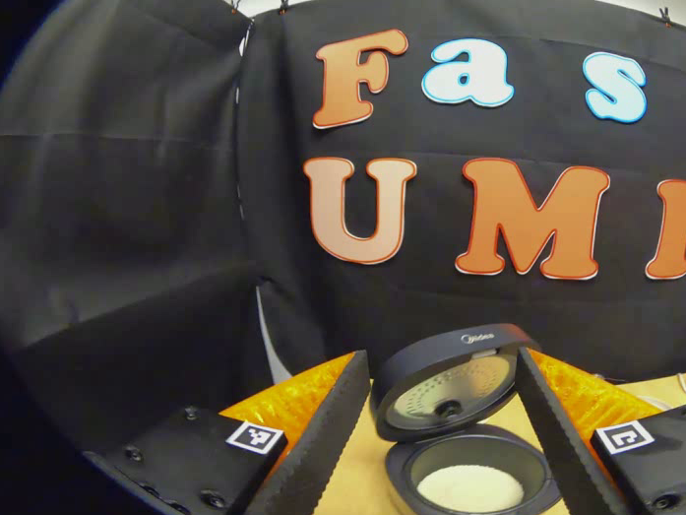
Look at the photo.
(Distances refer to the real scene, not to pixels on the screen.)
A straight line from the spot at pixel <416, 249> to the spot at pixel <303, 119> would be 52cm long.
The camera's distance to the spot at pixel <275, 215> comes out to 96cm.
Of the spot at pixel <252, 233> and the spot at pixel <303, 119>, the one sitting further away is the spot at pixel <252, 233>.
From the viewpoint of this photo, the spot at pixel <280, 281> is 102cm away.
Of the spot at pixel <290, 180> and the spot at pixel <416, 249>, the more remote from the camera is the spot at pixel <290, 180>.
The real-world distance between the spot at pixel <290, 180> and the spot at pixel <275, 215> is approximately 13cm.
